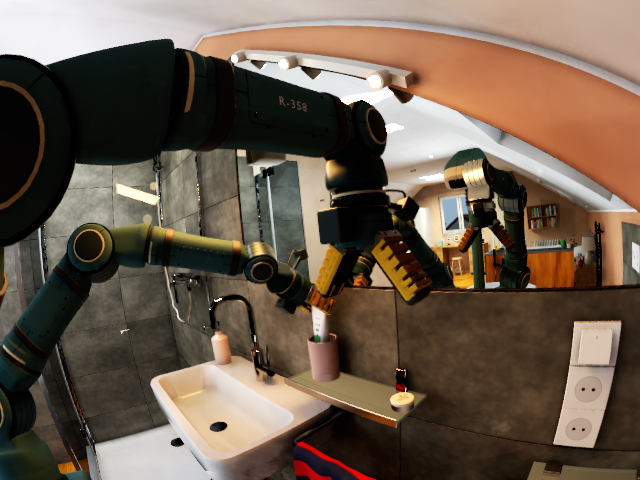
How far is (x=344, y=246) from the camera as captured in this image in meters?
0.325

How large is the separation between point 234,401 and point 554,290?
98.9cm

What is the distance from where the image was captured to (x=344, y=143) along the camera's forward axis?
29.3cm

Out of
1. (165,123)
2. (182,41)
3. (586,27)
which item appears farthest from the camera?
(182,41)

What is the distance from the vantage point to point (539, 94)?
1.213 ft

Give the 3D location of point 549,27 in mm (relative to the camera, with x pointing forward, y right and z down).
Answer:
(272, 326, -302)

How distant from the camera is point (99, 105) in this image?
12.3 centimetres

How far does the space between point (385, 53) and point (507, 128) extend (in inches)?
12.54

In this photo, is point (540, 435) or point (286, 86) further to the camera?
point (540, 435)

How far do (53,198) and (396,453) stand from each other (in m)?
0.823

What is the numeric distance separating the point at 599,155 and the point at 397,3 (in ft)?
1.432

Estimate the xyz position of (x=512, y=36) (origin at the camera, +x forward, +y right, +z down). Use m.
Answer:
(0.367, 0.327, -0.346)

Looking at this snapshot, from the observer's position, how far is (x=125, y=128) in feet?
0.452

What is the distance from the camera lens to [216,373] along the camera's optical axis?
41.14 inches

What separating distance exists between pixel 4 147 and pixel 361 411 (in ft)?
2.094

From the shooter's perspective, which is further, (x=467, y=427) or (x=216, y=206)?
(x=216, y=206)

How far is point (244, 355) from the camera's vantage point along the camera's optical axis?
1.132 m

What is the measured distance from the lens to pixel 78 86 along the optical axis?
0.111m

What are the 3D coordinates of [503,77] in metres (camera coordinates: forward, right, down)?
(0.409, 0.316, -0.279)

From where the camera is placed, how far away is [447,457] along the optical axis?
52.0cm

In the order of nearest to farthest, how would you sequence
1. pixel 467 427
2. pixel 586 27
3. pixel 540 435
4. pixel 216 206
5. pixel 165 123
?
1. pixel 165 123
2. pixel 586 27
3. pixel 540 435
4. pixel 467 427
5. pixel 216 206

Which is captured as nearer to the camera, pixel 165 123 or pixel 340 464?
pixel 165 123

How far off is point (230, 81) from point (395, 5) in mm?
473
